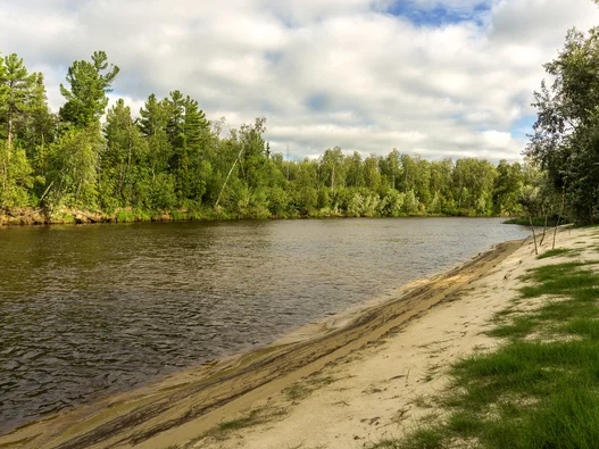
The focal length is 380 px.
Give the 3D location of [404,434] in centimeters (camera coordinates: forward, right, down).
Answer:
(472, 131, 262)

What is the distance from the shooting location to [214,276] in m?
24.0

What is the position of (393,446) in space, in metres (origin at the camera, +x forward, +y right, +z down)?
(4.47, 1.12, 2.62)

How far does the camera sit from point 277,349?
39.8ft

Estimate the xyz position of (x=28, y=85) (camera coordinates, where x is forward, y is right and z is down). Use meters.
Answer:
(70.51, -49.96, -25.62)

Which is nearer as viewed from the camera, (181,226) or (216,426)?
(216,426)

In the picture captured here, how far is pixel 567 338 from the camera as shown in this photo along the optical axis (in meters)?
6.82

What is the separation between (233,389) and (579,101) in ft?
135

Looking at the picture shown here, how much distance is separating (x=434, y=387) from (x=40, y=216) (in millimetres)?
78685

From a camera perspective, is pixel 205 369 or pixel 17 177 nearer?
pixel 205 369

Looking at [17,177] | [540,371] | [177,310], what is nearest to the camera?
[540,371]

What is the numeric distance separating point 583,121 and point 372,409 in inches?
1633

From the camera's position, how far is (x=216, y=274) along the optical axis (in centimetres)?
2478

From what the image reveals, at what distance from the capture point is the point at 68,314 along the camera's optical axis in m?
15.5

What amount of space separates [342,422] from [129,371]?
7.47 m

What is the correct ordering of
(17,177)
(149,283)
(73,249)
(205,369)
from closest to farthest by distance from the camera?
(205,369), (149,283), (73,249), (17,177)

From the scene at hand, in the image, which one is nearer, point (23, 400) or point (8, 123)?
point (23, 400)

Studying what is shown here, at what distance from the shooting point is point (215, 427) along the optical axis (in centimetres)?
649

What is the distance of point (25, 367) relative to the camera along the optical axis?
34.7 feet

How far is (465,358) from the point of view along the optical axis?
6.93 metres

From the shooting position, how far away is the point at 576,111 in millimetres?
35857

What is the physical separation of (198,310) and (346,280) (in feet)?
32.9

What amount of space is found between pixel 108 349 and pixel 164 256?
21.0m
